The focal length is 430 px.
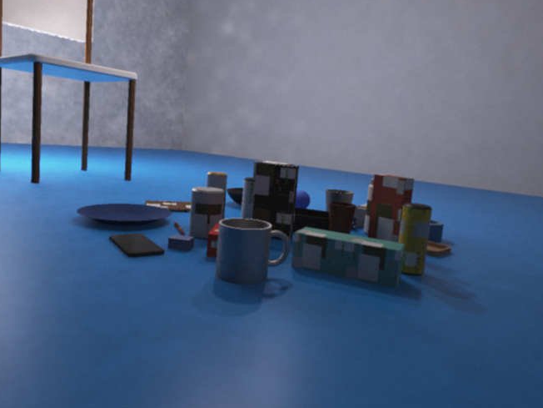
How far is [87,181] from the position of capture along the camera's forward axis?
1726 millimetres

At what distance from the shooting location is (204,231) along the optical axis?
0.949 m

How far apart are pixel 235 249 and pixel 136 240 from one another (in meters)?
0.284

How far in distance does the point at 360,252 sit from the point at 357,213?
0.511 meters

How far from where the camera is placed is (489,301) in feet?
2.330

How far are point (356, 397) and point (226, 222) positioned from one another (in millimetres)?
397

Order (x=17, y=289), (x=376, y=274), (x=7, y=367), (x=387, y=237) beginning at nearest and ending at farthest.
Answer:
(x=7, y=367)
(x=17, y=289)
(x=376, y=274)
(x=387, y=237)

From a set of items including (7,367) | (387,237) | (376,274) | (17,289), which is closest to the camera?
(7,367)

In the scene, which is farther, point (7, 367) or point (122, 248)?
point (122, 248)

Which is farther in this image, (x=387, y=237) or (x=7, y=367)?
(x=387, y=237)

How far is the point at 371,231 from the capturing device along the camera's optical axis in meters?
1.015

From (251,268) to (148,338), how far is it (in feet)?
0.759

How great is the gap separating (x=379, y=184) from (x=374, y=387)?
0.623 meters

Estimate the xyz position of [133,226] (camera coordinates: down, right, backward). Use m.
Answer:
(0.054, -0.329, -1.024)

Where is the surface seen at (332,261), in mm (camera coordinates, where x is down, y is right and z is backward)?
(105, 111, -778)

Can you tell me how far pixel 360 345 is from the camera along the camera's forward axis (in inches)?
20.45

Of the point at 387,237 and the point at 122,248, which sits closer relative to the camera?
the point at 122,248

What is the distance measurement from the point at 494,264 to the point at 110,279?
805 millimetres

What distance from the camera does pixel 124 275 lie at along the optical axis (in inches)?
27.04

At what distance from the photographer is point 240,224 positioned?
2.499 feet

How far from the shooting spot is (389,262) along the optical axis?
2.417 ft

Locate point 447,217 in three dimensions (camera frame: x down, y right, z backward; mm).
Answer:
(50, 659, -1589)

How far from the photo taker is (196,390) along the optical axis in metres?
0.402
